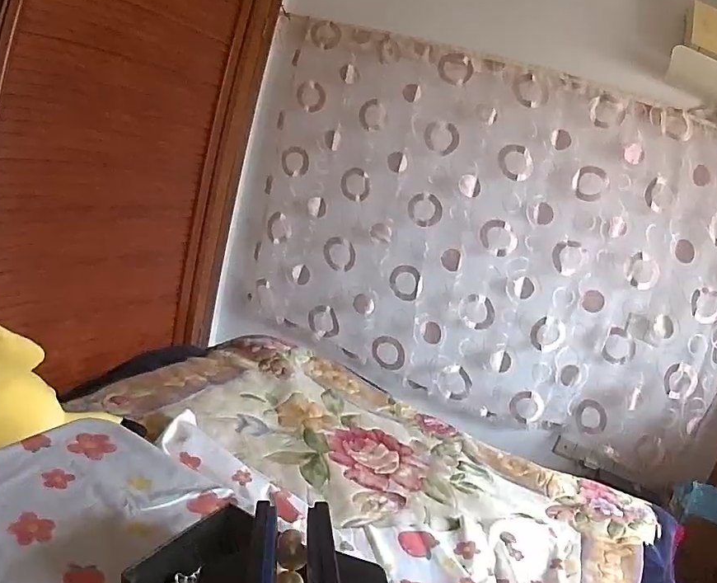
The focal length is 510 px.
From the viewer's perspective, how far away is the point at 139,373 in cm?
120.4

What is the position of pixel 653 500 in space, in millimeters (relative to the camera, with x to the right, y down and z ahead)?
(1229, 760, 1676)

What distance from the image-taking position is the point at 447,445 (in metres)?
1.330

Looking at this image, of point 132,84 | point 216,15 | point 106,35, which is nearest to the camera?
point 106,35

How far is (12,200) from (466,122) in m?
1.723

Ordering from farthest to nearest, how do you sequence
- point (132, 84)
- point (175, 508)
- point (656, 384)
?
point (656, 384) > point (132, 84) > point (175, 508)

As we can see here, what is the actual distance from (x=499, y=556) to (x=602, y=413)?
49.12 inches

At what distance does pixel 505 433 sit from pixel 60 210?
73.86 inches

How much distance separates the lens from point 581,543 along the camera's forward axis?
100.4 cm

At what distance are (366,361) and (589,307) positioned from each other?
101.3 cm

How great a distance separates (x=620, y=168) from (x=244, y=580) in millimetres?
2124

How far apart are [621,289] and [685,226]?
1.287ft

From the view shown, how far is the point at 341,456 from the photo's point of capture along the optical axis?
1.121 m

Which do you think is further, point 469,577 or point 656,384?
point 656,384

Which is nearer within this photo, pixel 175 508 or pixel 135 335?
pixel 175 508

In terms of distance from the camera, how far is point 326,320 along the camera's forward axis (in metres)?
2.327

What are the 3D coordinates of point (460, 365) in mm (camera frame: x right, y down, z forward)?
(438, 305, 2131)

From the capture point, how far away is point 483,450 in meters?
1.339

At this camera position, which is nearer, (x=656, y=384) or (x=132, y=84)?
(x=132, y=84)

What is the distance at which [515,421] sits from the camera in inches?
81.24

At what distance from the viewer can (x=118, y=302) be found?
3.855 ft

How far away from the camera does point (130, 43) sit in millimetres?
958

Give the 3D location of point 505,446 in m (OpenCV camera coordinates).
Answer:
(0.655, 0.647, 2.080)
